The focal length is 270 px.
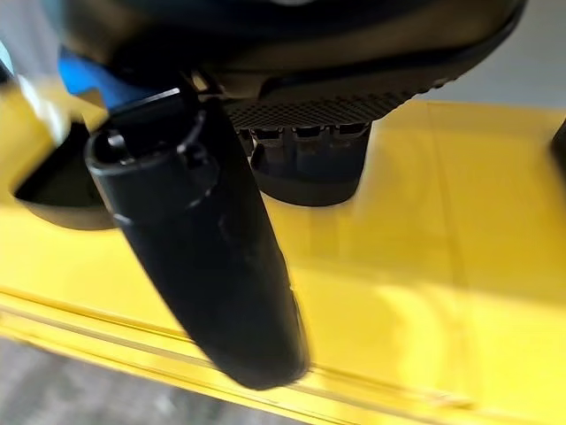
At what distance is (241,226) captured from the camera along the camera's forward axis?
0.063 meters

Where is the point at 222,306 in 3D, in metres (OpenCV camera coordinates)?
(-0.015, 0.023, 0.069)

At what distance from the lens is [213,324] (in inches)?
2.83

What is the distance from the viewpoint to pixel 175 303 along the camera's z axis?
67mm

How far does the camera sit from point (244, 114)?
68 mm

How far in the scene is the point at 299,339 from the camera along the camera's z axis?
92 mm

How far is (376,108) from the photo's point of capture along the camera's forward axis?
2.65 inches

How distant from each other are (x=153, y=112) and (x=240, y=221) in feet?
0.091

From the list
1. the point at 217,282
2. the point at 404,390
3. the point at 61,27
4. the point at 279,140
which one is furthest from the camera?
the point at 404,390

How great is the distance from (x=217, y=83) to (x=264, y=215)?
3.2 cm

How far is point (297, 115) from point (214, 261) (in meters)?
0.042

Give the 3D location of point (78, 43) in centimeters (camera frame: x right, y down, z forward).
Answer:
(-3.4, -2.9, 4.4)

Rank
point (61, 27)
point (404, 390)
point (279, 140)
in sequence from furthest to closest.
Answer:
point (404, 390), point (279, 140), point (61, 27)

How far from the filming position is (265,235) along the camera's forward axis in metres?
0.071

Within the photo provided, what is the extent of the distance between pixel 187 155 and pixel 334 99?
0.035 meters

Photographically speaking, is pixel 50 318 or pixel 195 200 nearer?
pixel 195 200

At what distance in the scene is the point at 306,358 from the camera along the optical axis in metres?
0.102

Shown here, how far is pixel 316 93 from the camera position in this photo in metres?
0.057

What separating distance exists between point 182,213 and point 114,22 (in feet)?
0.105

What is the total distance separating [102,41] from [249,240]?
0.046 meters

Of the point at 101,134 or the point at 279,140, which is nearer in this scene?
the point at 101,134

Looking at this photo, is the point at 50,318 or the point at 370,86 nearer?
the point at 370,86

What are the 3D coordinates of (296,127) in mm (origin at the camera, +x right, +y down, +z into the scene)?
(4, -27, 78)
